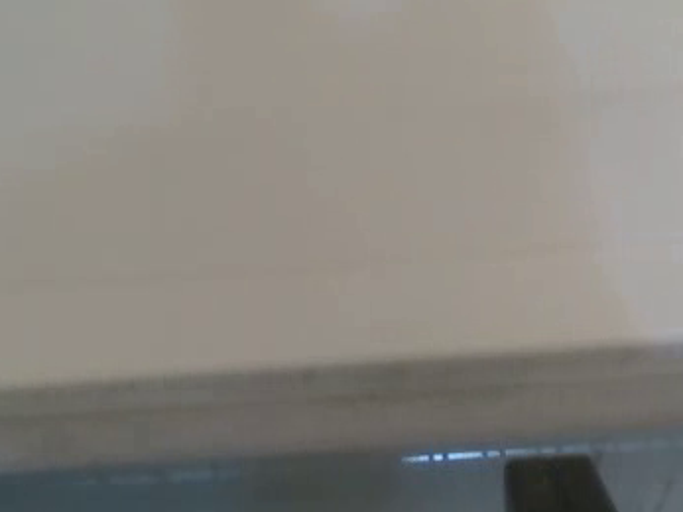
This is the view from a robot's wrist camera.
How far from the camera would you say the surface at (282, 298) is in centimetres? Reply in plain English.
Its depth is about 23.3 centimetres.

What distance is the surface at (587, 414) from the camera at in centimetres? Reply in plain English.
Depth: 24.8 centimetres.

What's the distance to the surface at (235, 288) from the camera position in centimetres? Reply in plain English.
About 23.4 centimetres from the camera.

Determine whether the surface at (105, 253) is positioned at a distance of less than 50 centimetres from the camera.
yes

